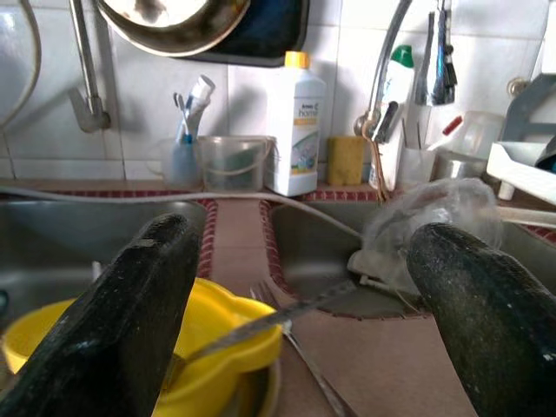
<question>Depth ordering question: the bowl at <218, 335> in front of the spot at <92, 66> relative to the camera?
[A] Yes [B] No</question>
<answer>A</answer>
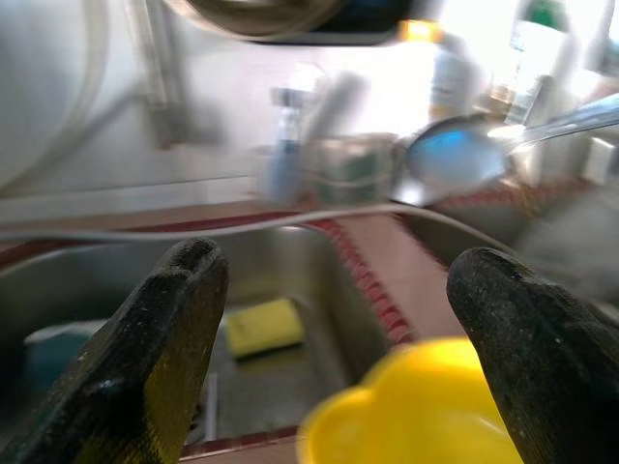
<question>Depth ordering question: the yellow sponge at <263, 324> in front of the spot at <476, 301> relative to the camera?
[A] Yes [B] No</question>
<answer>B</answer>
